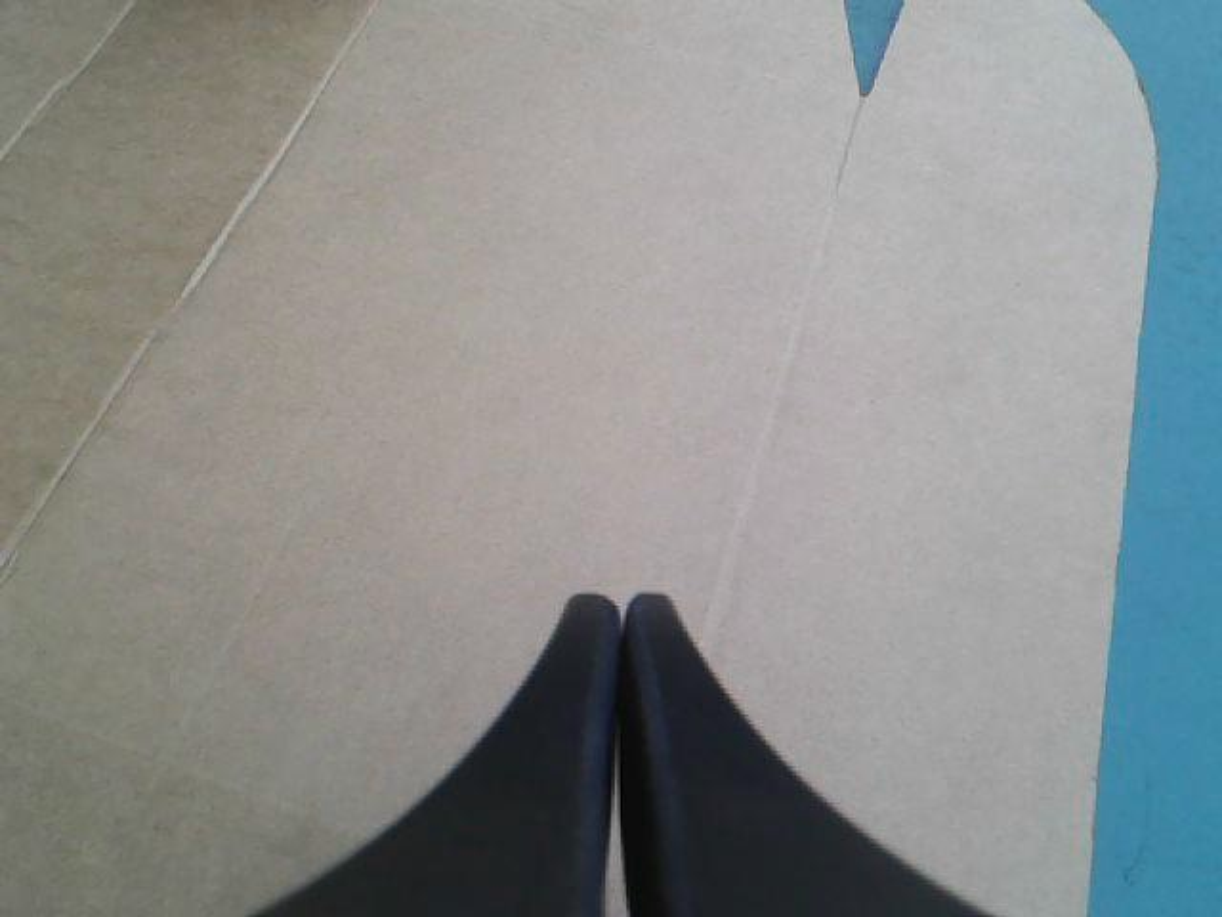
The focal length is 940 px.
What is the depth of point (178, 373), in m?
0.29
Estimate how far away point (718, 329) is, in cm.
29.5
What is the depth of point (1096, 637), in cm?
25.0
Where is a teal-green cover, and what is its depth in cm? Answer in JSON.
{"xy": [1169, 575], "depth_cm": 25.7}
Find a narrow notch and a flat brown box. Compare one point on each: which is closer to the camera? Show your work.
Narrow notch: pixel (873, 42), depth ~ 35.1 cm
Flat brown box: pixel (442, 344), depth ~ 29.2 cm
Compare the depths: 29.2 < 35.1
Answer: flat brown box
